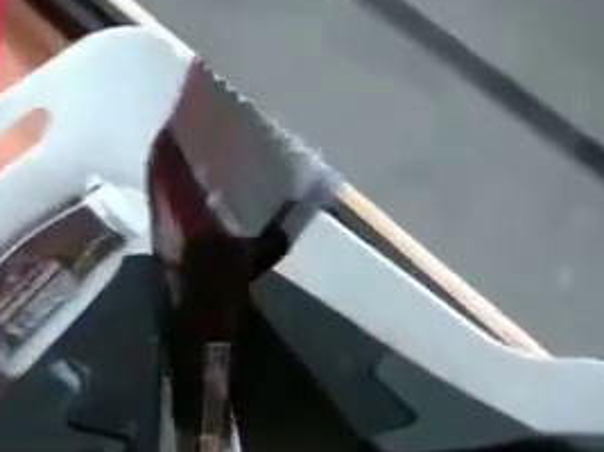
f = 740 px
Q1. Does the spot at (x=80, y=367) lie beyond 200 millimeters of the camera?
A1. no

Q2. Camera distance of the spot at (x=48, y=256)? [millimetres] Use a full sentence.
A2. The distance between the lens and the spot at (x=48, y=256) is 245 millimeters.

Q3. The spot at (x=46, y=292): more than 400 millimeters from the lens or not?
A3. no

Q4. Could you estimate how far the spot at (x=46, y=12) is from the camera? [millimetres] Use a full sentence.
A4. The estimated depth of the spot at (x=46, y=12) from the camera is 319 millimeters.

Q5. Work out how far the spot at (x=426, y=202) is from the camera's viewpoint. [millimetres] Use a full sentence.
A5. From the lens, the spot at (x=426, y=202) is about 1425 millimeters away.

Q6. what is distance of the spot at (x=521, y=172) to the camera
[millimetres] Use a full sentence.
A6. The camera's distance to the spot at (x=521, y=172) comes out to 1517 millimeters.

Q7. Along the viewing direction, how far away is the spot at (x=243, y=30)? [millimetres] Use a full sentence.
A7. The camera is separated from the spot at (x=243, y=30) by 1533 millimeters.

